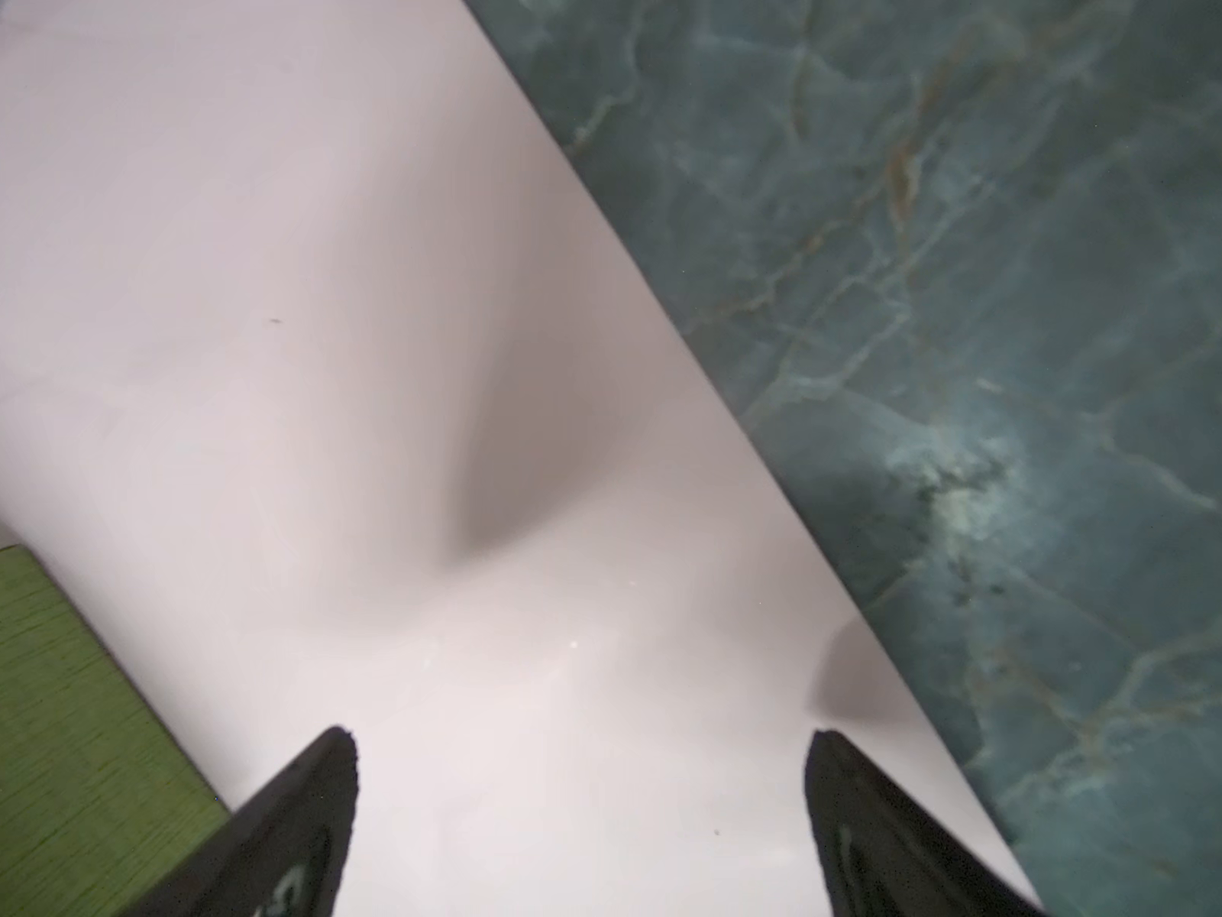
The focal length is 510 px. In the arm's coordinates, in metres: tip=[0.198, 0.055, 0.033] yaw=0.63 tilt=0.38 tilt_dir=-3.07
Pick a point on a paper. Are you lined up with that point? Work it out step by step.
Paper: pixel (288, 358)
Spot straight below the gripper: (614, 666)
Error right in the picture ~ -0.078 m
Error up in the picture ~ 0.063 m
Picture right, in the arm's axes = (cos(yaw), sin(yaw)) = (cos(0.63), sin(0.63)) = (0.808, 0.589)
Picture up, in the arm's axes = (-sin(yaw), cos(yaw)) = (-0.589, 0.808)
Move = error right * picture right + error up * picture up = -0.078 * (0.808, 0.589) + 0.063 * (-0.589, 0.808) = (-0.100, 0.005) m
Target = tip + move = (0.198, 0.055) + (-0.100, 0.005) = (0.098, 0.060) m
Length of the move = sqrt((-0.100)**2 + 0.005**2) = 0.100 m
Lined up (within 0.02 m)? 0.100 >= 0.02, so no
